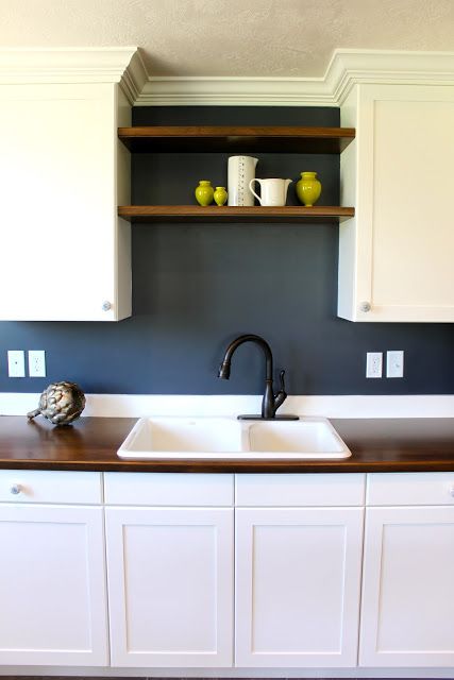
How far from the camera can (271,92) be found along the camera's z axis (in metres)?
2.02

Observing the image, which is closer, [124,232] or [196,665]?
[196,665]

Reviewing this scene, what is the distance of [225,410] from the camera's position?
214 centimetres

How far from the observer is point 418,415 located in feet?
7.04

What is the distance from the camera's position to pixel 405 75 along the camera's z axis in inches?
70.4

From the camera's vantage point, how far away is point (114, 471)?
159 centimetres

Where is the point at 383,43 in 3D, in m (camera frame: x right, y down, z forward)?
(0.54, -1.03, 1.71)

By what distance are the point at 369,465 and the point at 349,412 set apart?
55 centimetres

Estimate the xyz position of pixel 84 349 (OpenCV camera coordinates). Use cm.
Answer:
(-62, 4, 215)

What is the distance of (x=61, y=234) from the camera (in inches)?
71.9

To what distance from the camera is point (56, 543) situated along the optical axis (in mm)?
1650

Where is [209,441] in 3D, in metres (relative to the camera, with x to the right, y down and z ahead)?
(-0.07, 0.43, 2.07)

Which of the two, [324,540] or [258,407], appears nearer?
[324,540]

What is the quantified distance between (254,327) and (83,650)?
135 centimetres

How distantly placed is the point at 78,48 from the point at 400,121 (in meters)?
1.18

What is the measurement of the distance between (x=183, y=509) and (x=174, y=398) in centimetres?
61

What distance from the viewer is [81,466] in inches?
62.9

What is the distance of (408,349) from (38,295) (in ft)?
5.05

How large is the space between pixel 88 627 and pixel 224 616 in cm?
47

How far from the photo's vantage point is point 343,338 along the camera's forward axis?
7.03ft

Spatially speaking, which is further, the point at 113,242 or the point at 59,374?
the point at 59,374
